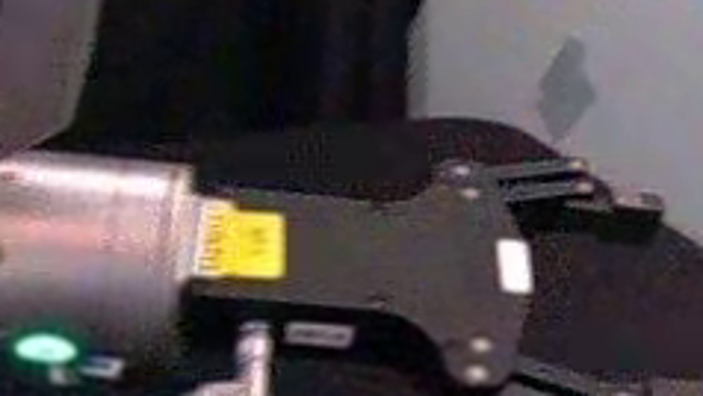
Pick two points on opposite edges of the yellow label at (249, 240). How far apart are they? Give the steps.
Actual span ≈ 2.3 cm
Edge pixels: (202, 240), (285, 240)
Span in the image = 285 - 202 = 83 px
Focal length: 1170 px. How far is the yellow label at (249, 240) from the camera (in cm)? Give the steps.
Distance from the camera = focal length × actual span / span in the image = 1170 × 2.3 / 83 = 32.4 cm
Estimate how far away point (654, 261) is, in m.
0.675
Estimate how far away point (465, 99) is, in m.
0.934
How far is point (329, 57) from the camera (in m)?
0.940
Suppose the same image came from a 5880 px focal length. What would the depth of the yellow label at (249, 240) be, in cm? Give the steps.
Distance from the camera = focal length × actual span / span in the image = 5880 × 2.3 / 83 = 162.9 cm
